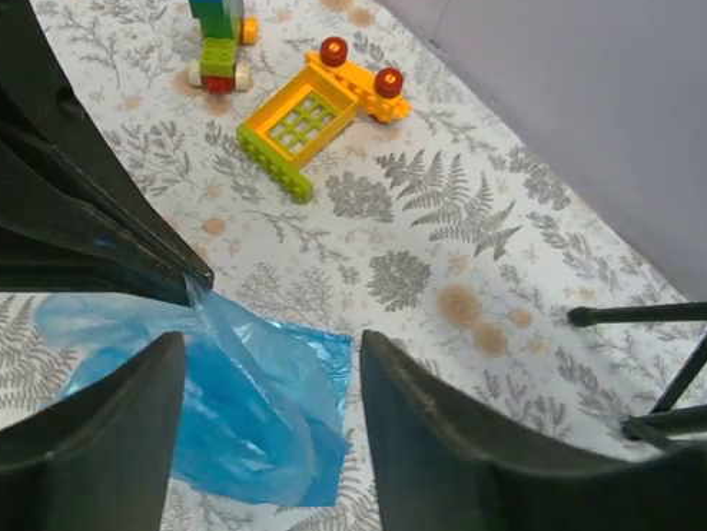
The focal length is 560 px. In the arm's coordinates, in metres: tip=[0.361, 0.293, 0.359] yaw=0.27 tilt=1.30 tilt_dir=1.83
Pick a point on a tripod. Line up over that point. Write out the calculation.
Tripod: pixel (663, 422)
Spot straight below the gripper: (268, 468)
Gap right in the picture ≈ 0.301 m
Gap up in the picture ≈ 0.027 m
Picture right, in the arm's axes = (cos(yaw), sin(yaw)) = (cos(0.27), sin(0.27)) = (0.964, 0.267)
Picture up, in the arm's axes = (-sin(yaw), cos(yaw)) = (-0.267, 0.964)
Move = gap right × picture right + gap up × picture up = 0.301 × (0.964, 0.267) + 0.027 × (-0.267, 0.964) = (0.283, 0.106) m
Target = tip + move = (0.361, 0.293) + (0.283, 0.106) = (0.644, 0.399) m
Length of the move = √(0.283² + 0.106²) = 0.302 m
Lined up already (within 0.02 m)? 0.302 ≥ 0.02, so no
